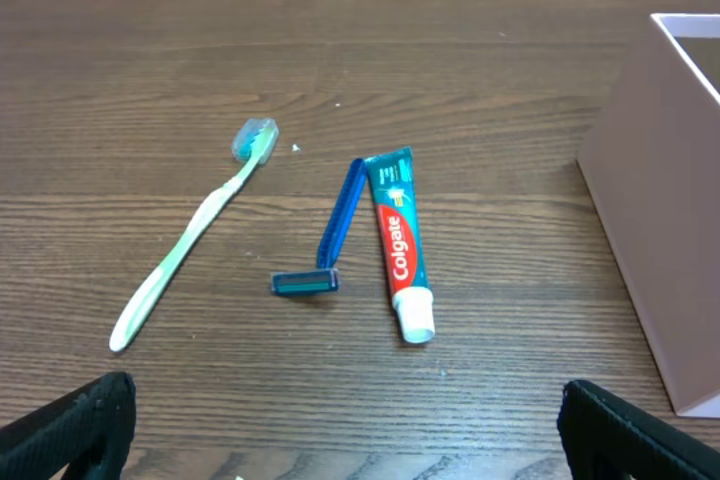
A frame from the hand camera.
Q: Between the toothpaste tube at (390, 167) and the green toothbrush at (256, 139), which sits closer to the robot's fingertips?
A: The toothpaste tube
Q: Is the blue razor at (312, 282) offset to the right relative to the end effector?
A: No
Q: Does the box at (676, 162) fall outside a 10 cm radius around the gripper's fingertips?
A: Yes
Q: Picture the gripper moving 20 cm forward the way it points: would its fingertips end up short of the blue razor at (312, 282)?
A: No
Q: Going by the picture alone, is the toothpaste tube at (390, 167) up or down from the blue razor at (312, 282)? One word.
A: Up
